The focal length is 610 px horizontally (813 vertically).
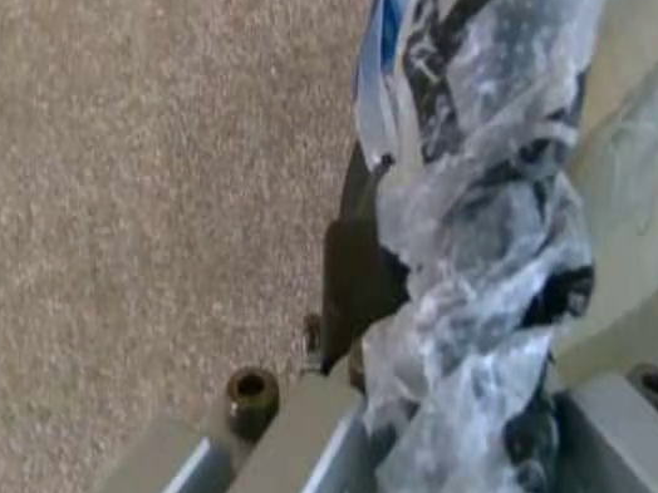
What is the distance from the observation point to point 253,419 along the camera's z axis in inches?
3.59

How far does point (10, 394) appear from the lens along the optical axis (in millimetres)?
276

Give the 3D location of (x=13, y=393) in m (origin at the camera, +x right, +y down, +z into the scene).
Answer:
(-0.140, 0.049, 0.276)

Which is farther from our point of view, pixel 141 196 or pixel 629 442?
pixel 141 196

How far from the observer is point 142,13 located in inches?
11.69

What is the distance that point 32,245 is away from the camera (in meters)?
0.282

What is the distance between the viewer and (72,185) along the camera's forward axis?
0.936 feet

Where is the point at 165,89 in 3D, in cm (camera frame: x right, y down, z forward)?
(-7.9, -5.7, 29.4)

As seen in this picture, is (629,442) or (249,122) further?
(249,122)

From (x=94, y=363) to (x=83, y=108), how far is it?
90mm

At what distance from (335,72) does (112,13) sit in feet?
0.364

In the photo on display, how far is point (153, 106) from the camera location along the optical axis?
0.961ft

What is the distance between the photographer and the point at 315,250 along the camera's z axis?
29.2 centimetres

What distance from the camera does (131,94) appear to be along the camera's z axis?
0.292 metres

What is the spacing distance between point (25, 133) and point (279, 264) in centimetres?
12.7

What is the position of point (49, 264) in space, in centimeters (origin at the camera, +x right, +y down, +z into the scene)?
(-12.7, 0.6, 28.2)

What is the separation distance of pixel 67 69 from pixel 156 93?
4.3cm

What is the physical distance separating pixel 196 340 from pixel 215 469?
0.209 meters

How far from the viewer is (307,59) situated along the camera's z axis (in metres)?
0.298

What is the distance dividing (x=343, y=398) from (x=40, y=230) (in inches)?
9.30

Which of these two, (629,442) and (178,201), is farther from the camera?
(178,201)
